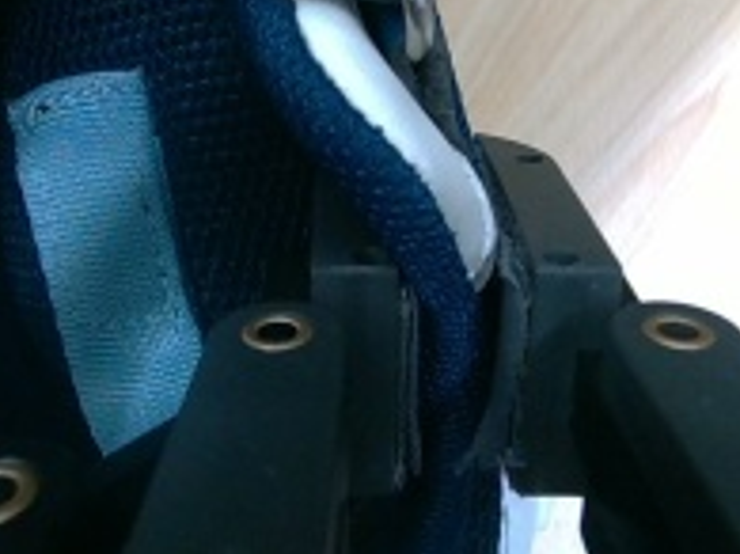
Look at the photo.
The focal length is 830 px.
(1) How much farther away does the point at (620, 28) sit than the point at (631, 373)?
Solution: 208 mm
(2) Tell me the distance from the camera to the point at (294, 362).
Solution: 76 mm
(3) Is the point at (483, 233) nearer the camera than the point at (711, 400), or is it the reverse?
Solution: the point at (711, 400)
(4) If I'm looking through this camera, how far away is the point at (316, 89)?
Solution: 87 mm
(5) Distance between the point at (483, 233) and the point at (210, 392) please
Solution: 36 mm
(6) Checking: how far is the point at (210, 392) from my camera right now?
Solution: 72 mm
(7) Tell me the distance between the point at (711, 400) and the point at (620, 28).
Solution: 241 mm
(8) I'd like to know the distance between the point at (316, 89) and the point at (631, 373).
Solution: 43 mm
